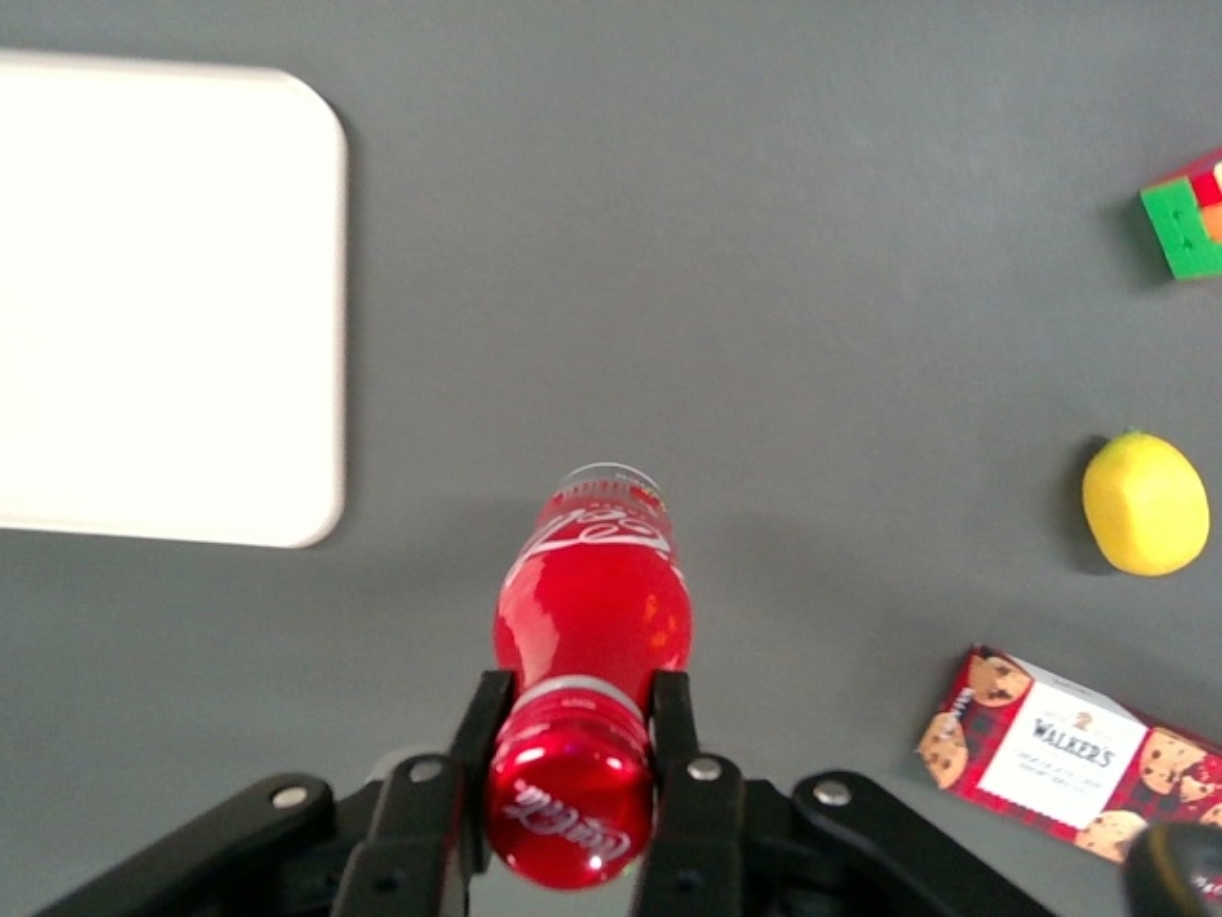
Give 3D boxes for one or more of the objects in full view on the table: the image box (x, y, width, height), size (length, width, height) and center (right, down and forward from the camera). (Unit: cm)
- yellow lemon: [1083, 430, 128, 147], [7.6, 5.1, 4.9], [29.9, 2.3, 41.7] cm

